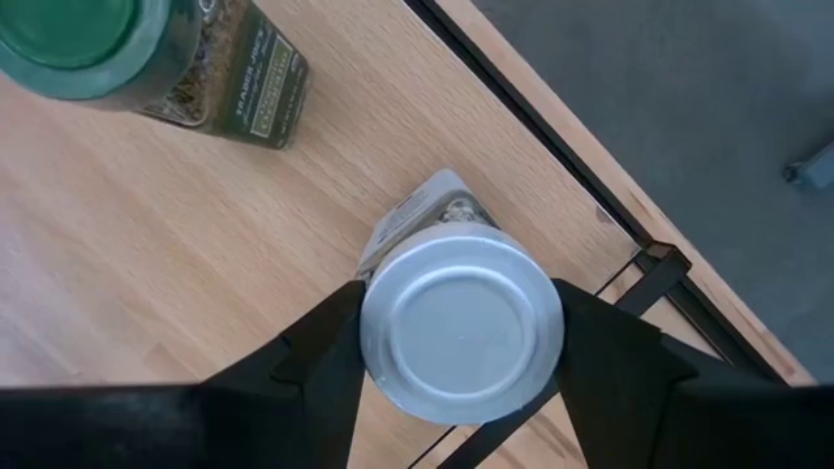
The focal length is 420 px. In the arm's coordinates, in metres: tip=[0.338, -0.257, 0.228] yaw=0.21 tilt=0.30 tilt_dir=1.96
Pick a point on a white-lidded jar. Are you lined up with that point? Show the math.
White-lidded jar: pixel (459, 325)
Where the gripper would land: (456, 303)
Error right in the picture ~ 0.000 m
Error up in the picture ~ 0.000 m
Picture right, in the arm's axes = (cos(yaw), sin(yaw)) = (cos(0.21), sin(0.21)) = (0.978, 0.208)
Picture up, in the arm's axes = (-sin(yaw), cos(yaw)) = (-0.208, 0.978)
Move = error right * picture right + error up * picture up = 0.000 * (0.978, 0.208) + 0.000 * (-0.208, 0.978) = (0.000, 0.000) m
Goal = tip + move = (0.338, -0.257) + (0.000, 0.000) = (0.338, -0.257) m
Length of the move = sqrt(0.000**2 + 0.000**2) = 0.000 m
Lined up (within 0.02 m)? 0.000 < 0.02, so yes
